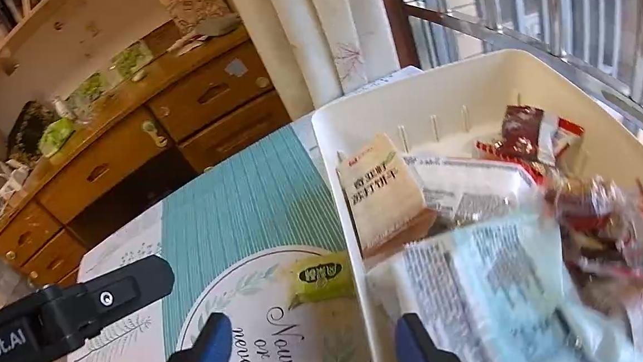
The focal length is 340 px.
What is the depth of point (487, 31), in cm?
37.3
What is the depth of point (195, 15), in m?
0.97
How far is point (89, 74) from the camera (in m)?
1.06
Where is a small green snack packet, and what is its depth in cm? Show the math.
Location: (319, 277)
Endpoints: (314, 256), (322, 300)
Size in pixels = sqrt((322 - 314)^2 + (300 - 256)^2) = 45 px
Physical size: about 4.0 cm
Distance from the camera = focal length * physical size / size in pixels = 340 * 4.0 / 45 = 30.2 cm
